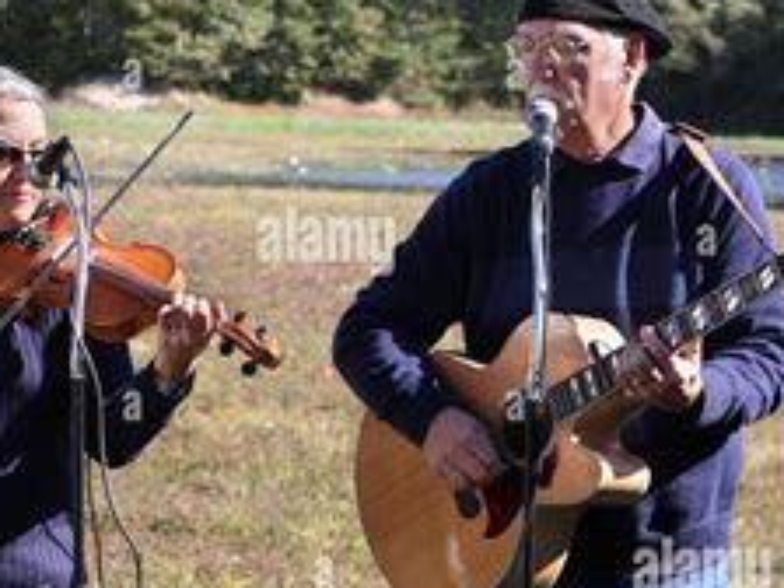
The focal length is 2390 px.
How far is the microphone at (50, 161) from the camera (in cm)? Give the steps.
Edges: (53, 138), (53, 186)
True span across the view ≈ 7.6 cm
Span in pixels = 186 - 138 = 48 px
Depth = focal length · true span / span in pixels = 2390 · 7.6 / 48 = 378.4 cm
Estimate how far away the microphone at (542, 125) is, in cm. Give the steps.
Edges: (542, 91), (542, 150)
True span across the view ≈ 9.1 cm
Span in pixels = 150 - 91 = 59 px
Depth = focal length · true span / span in pixels = 2390 · 9.1 / 59 = 368.6 cm
